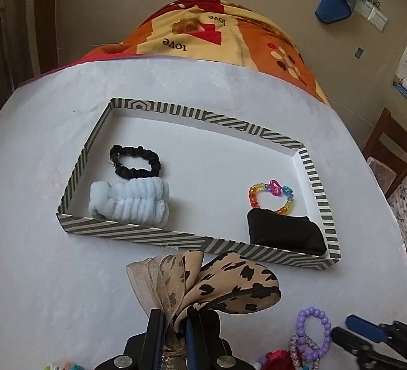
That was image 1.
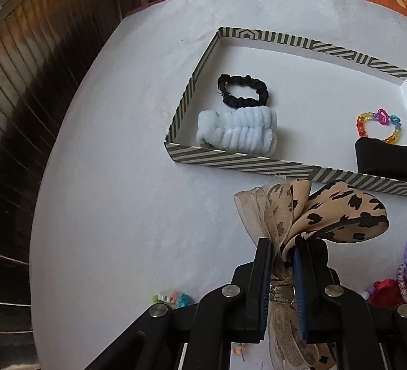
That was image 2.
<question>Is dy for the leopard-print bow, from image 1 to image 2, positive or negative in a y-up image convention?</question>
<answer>positive</answer>
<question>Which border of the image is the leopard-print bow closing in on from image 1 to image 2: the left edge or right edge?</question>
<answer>right edge</answer>
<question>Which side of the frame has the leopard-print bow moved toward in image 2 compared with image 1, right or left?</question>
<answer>right</answer>
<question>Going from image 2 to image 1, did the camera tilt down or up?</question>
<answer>up</answer>
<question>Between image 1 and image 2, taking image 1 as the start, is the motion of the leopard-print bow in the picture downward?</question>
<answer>no</answer>
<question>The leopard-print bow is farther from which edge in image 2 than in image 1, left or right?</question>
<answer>left</answer>
